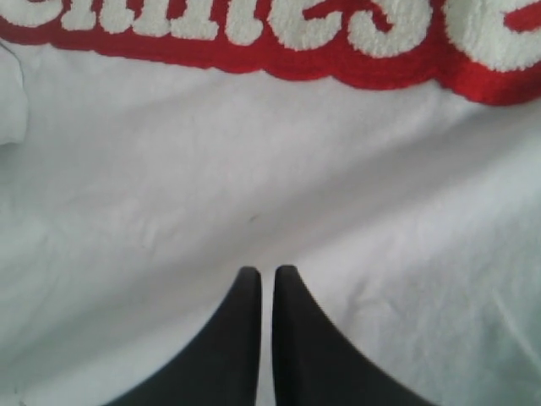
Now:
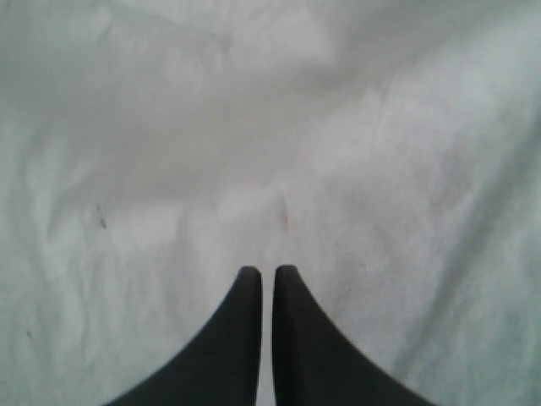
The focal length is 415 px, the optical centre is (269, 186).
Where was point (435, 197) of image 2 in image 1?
hidden
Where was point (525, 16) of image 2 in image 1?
[333, 245]
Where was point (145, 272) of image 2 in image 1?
out of view
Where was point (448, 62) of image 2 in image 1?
hidden
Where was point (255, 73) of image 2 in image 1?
[165, 262]
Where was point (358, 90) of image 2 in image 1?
hidden
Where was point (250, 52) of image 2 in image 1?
[162, 247]
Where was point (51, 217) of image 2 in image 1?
out of view
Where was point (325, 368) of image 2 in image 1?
on the gripper
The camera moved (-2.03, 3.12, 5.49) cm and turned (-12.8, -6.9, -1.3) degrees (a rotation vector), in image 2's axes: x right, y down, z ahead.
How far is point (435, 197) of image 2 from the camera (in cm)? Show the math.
Same point in image 1: hidden, so can't triangulate
Depth ~ 12.6 cm
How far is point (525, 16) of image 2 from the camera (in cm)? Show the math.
Same point in image 1: (333, 245)
Lens distortion: small
With the camera's turn undone = (333, 245) rotated by (12.8, 6.9, 1.3) degrees = (385, 154)
Shift in x = 385 - 525 = -140 px
Pixels from centre = 385 - 269 = 116 px
Depth = (focal length * move right - pixels from centre * move ahead) / shift = (415 * (-2.03) - 116 * 5.49) / (-140) = (-842.45 - 636.84) / (-140) = -1479.29 / (-140) = 10.6 cm
